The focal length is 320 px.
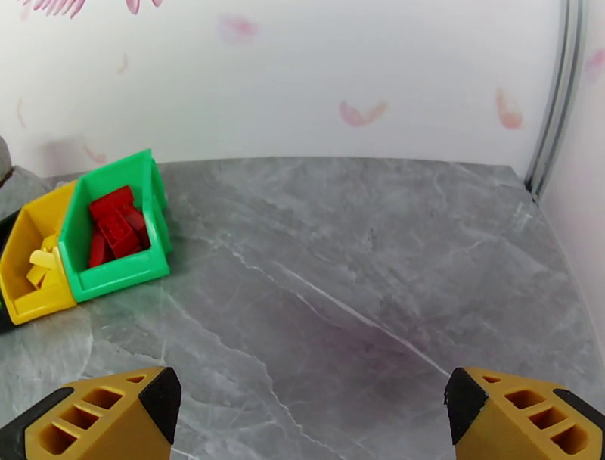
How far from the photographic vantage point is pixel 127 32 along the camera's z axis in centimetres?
33.3

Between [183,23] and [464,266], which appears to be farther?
[183,23]

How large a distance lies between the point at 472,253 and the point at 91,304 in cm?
43.4

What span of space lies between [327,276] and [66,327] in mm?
308

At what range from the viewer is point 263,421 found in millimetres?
212

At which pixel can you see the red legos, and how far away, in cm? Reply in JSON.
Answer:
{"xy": [113, 223], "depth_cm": 31.8}

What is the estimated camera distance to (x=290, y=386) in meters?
0.23

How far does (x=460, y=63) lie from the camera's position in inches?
13.50

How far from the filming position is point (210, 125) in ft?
1.46

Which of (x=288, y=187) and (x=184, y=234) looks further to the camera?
(x=288, y=187)

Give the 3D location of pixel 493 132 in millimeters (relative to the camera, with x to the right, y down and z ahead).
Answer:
(274, -150, 404)

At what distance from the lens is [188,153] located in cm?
48.3

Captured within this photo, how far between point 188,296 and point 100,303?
0.12 metres

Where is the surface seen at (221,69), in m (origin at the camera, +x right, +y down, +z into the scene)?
(-0.123, -0.223, 0.383)

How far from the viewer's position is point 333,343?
0.26 metres

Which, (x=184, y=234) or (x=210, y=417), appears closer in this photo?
(x=210, y=417)

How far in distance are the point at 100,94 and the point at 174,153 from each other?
18.0 centimetres

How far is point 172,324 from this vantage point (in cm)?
27.6
